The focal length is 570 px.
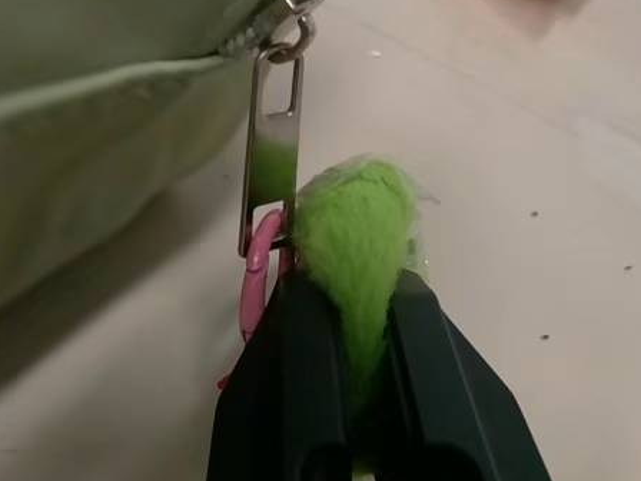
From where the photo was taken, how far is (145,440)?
110mm

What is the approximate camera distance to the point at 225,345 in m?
0.130

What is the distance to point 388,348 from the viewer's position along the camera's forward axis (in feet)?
0.233

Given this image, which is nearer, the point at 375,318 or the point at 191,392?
the point at 375,318

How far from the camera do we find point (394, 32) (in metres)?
0.268

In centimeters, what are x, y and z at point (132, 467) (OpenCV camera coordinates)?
(-3.6, 4.3, 10.6)

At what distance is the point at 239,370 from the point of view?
0.067 meters

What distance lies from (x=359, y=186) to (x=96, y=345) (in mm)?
71

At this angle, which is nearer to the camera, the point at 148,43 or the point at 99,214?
the point at 148,43

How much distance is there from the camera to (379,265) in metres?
0.076

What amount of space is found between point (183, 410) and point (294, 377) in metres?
0.063

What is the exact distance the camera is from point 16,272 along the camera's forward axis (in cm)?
10.1

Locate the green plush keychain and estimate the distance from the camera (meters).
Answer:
[354,242], 0.077 meters

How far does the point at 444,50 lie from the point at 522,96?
1.69 inches

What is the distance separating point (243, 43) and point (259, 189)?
2.6cm

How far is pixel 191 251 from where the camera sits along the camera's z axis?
14.2 cm

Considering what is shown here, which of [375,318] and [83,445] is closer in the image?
[375,318]

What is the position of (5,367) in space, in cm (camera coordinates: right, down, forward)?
(-6.3, 2.5, 10.9)
